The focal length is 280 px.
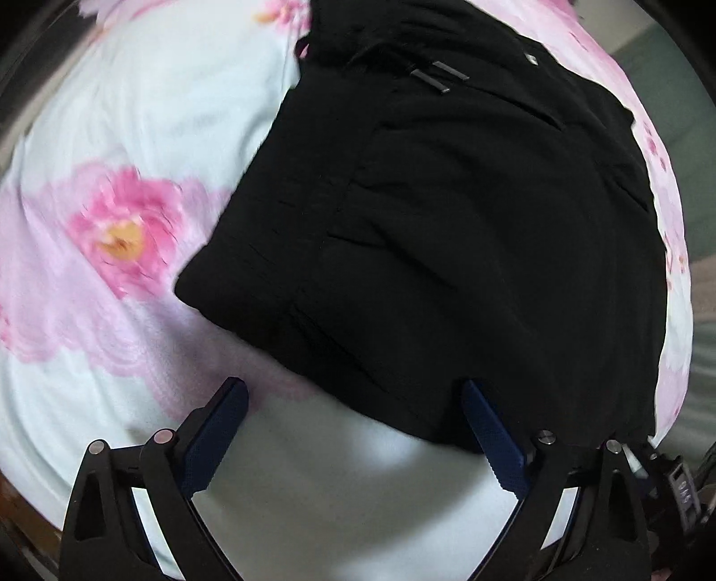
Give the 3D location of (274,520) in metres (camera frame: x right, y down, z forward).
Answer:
(-0.035, 0.097, 0.091)

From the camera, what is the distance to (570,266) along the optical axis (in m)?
0.107

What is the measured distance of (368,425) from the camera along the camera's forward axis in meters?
0.105

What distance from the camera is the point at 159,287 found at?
0.336 feet

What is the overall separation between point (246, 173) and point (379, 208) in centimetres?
6.0

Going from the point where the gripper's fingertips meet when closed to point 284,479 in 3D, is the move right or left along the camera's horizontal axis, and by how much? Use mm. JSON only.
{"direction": "left", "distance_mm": 28}

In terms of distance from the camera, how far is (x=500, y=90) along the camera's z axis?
108 millimetres

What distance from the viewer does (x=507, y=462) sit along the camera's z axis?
2.54 inches

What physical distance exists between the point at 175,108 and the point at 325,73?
0.086m

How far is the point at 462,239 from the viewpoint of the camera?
10.2 cm

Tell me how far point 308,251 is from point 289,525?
120 mm

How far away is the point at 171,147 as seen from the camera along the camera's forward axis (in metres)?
0.105

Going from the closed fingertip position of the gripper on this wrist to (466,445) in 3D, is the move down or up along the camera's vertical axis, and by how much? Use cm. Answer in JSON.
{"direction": "down", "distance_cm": 3.0}

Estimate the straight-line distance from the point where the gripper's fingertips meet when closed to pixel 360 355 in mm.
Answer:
36

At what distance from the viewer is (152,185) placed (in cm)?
10.3

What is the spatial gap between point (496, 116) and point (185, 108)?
0.555 ft

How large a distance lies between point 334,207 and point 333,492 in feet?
0.386

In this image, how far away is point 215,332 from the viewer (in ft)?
0.340

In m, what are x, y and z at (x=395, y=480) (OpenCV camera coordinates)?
(0.019, 0.079, 0.104)

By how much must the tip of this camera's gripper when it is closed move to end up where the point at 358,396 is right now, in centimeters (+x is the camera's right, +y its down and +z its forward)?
(0.3, 0.0, -3.0)

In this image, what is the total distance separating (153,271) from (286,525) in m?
0.131

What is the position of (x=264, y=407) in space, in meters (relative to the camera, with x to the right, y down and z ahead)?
(-0.035, 0.041, 0.100)
